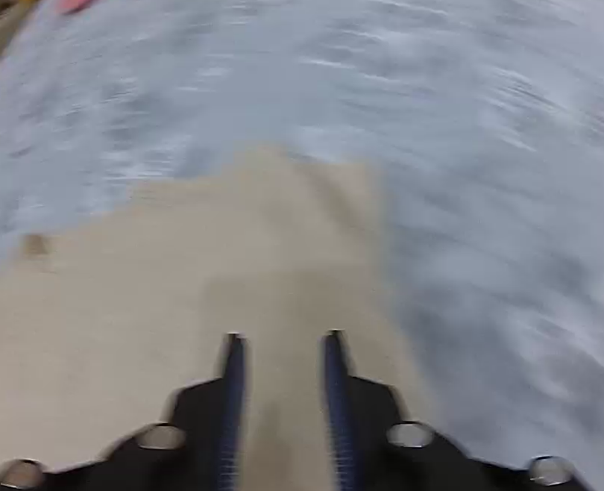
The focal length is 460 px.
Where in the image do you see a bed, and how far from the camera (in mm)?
(543,47), 322 mm

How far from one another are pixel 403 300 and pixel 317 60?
0.860ft

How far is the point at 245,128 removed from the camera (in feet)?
1.32

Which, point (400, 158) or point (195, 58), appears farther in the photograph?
point (195, 58)

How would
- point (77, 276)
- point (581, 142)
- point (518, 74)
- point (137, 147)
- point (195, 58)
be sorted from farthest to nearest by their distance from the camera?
1. point (195, 58)
2. point (137, 147)
3. point (77, 276)
4. point (518, 74)
5. point (581, 142)

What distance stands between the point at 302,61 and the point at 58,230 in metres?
0.30

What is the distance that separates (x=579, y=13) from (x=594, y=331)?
299mm

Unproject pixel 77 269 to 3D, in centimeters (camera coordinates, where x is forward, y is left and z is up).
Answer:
(38.1, 20.1, -2.2)

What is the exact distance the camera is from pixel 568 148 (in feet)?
0.88

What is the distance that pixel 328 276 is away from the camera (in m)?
0.29

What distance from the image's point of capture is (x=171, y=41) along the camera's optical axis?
1.888 feet

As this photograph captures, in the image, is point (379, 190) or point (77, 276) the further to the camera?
point (77, 276)

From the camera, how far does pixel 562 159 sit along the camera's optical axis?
0.27 metres

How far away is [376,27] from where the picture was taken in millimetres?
412

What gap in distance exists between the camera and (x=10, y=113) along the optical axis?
72.1 centimetres

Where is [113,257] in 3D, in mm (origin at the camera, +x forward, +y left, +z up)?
(371, 160, -10)

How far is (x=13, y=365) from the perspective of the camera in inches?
14.08

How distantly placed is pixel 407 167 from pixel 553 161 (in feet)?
0.34
